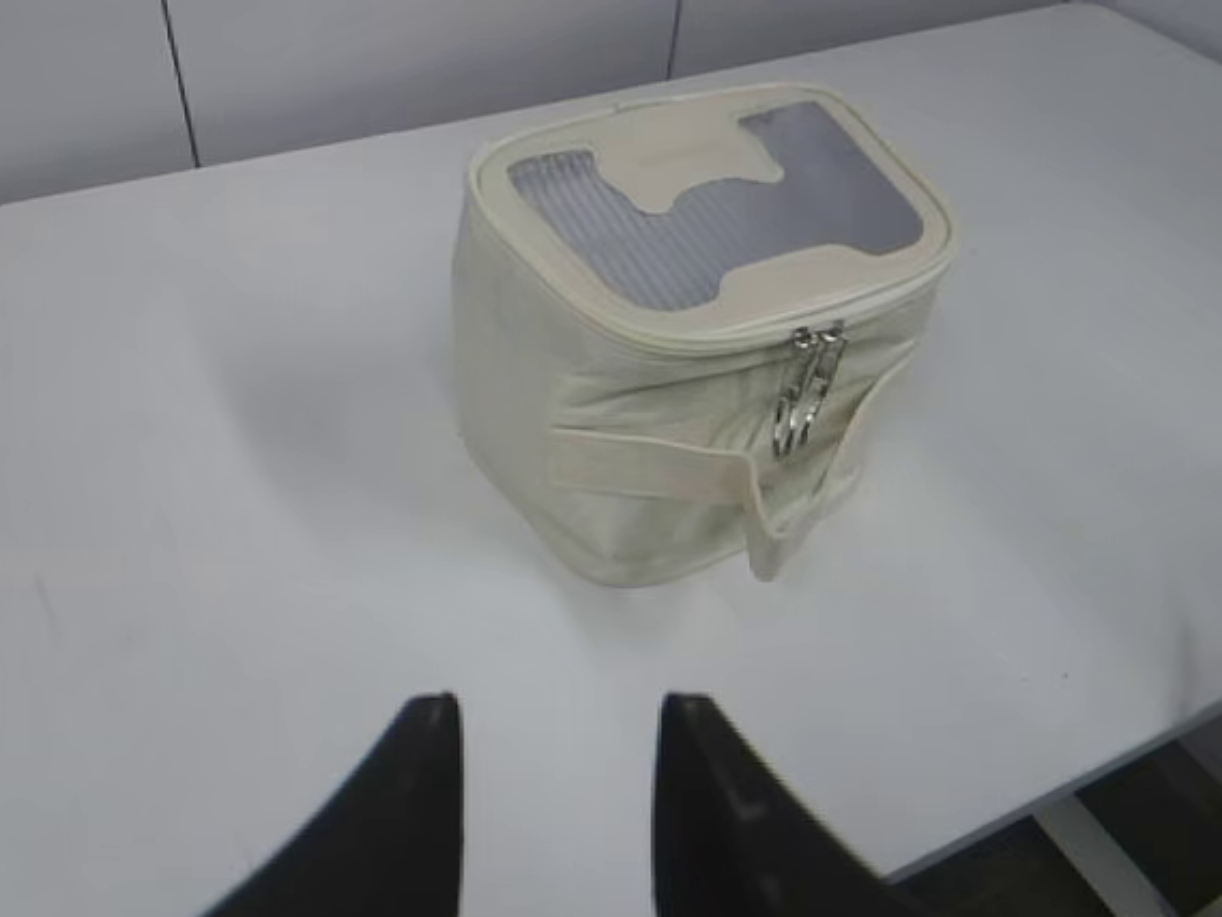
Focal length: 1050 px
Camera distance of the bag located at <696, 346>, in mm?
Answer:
Estimated at 362mm.
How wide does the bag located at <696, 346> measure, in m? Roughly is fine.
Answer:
Probably around 0.20m.
